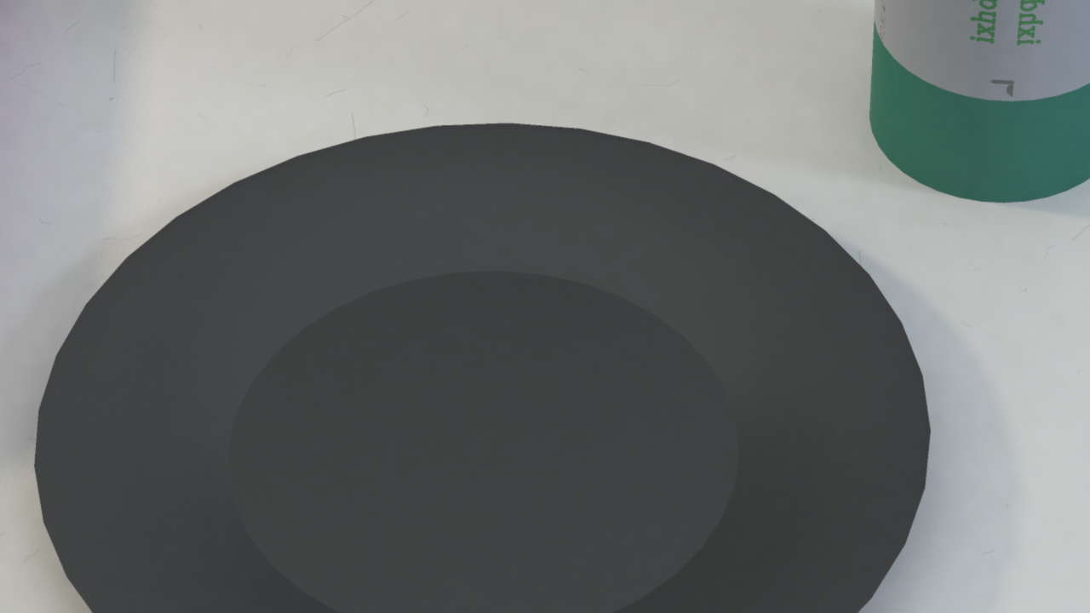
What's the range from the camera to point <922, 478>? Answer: The range from the camera to point <922, 478> is 1.07 m.
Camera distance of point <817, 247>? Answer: The estimated depth of point <817, 247> from the camera is 1.13 m.
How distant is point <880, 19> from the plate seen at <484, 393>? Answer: Measured in 3D, the distance from the plate seen at <484, 393> to point <880, 19> is 0.16 m.
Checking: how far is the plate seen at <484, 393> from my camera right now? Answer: In this image, the depth of the plate seen at <484, 393> is roughly 1.11 m.
